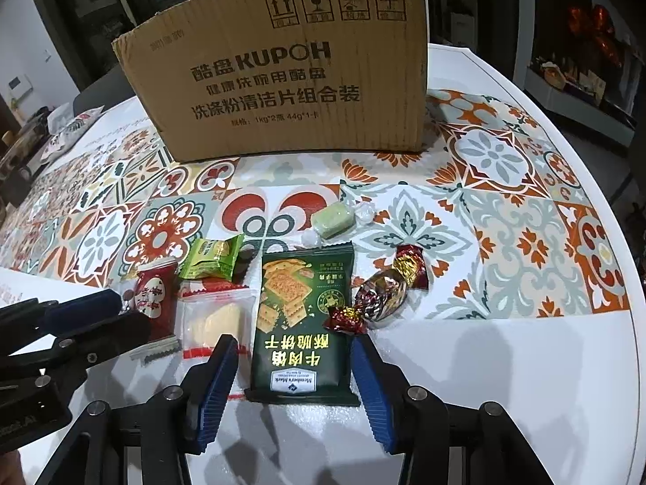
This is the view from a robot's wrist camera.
farther item, the green cracker packet @ (301, 360) vs the cardboard box @ (301, 57) - the cardboard box
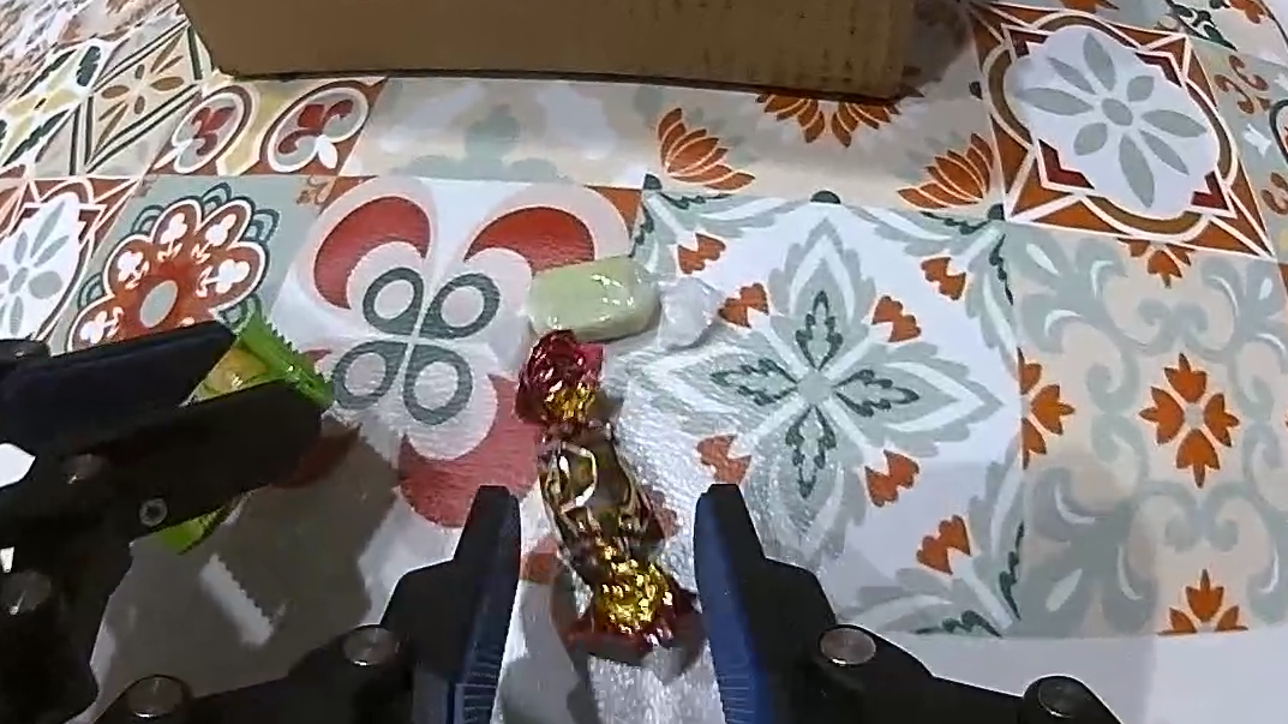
farther item, the pale green candy @ (605, 300) vs the red-gold foil candy @ (639, 610) - the pale green candy
